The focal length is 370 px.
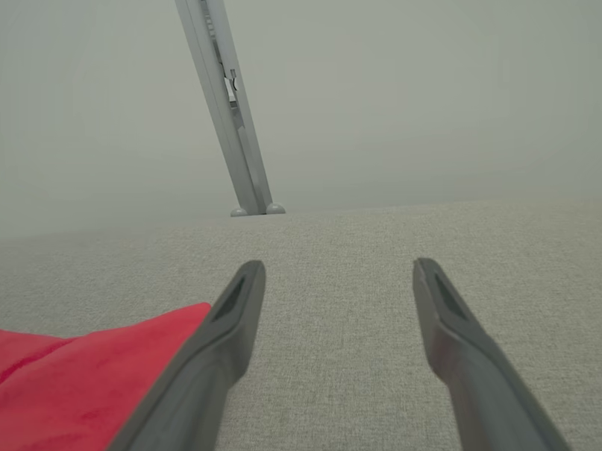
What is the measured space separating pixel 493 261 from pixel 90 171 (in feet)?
2.617

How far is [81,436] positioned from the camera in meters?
0.198

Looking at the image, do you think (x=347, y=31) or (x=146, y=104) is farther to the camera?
(x=146, y=104)

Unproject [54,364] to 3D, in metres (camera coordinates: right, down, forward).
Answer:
(-0.145, 0.082, 0.223)

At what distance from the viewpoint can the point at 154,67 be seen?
665 millimetres

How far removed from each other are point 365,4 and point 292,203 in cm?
37.6

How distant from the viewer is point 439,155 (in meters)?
0.644

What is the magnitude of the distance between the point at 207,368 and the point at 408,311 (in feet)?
0.701

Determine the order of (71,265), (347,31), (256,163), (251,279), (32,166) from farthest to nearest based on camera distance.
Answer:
(32,166) > (256,163) > (347,31) > (71,265) > (251,279)

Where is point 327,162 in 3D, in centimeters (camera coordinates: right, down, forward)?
(5.1, -12.0, 70.1)

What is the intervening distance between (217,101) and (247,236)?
371 mm

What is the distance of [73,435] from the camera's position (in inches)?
7.80

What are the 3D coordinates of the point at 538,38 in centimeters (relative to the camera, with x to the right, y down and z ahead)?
(35.4, -28.1, 52.0)

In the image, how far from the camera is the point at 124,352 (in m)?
0.228

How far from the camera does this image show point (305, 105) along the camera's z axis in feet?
2.151

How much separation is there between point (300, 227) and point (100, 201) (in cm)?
61.4

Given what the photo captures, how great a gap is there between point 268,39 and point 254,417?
1.897 ft

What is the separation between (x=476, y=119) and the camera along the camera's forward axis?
599 mm

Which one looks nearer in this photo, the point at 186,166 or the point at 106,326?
the point at 106,326

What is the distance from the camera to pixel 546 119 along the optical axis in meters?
0.571

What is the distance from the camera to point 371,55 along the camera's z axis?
0.588m

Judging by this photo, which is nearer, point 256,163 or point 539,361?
point 539,361

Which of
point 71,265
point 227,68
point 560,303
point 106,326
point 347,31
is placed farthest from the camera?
point 227,68
